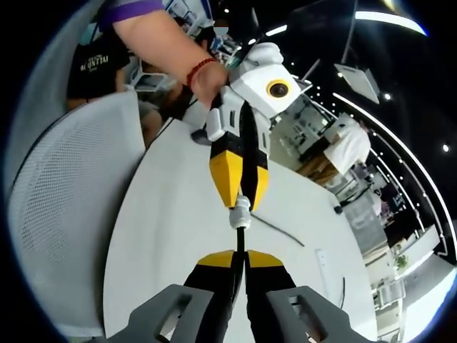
Q: The gland at (x=240, y=213) — depth? (in inches) Answer in JSON.
A: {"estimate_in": 4.8}
Q: Width across the gland at (x=240, y=213), please. (in inches) Answer in JSON.
A: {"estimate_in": 0.7}
